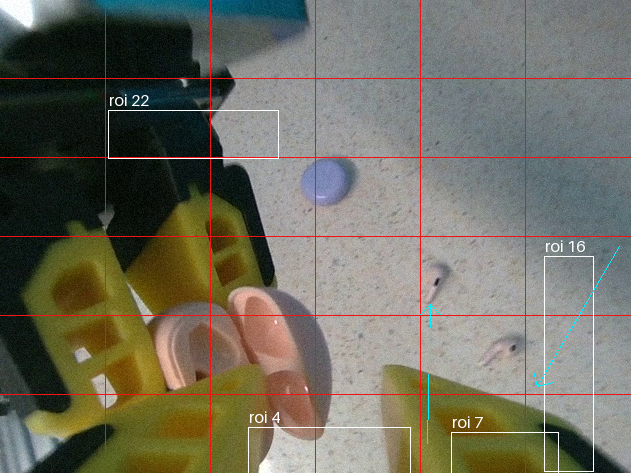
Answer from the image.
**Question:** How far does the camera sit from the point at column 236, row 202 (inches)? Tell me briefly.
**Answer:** About 4.5 inches from the camera.

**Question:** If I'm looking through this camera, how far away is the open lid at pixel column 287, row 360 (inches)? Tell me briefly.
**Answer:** Somewhere near 4.0 inches.

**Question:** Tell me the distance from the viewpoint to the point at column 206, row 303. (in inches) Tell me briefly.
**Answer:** Close to 4.0 inches.

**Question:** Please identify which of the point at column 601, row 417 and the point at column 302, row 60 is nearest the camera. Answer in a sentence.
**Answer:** It looks like the point at column 601, row 417 is nearer.

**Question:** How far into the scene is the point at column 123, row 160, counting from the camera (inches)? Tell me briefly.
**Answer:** About 4.2 inches.

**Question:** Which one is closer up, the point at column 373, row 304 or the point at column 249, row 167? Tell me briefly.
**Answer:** Should be the point at column 373, row 304.

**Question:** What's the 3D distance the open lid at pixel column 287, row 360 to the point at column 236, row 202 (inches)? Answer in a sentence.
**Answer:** That's roughly 1.9 inches.

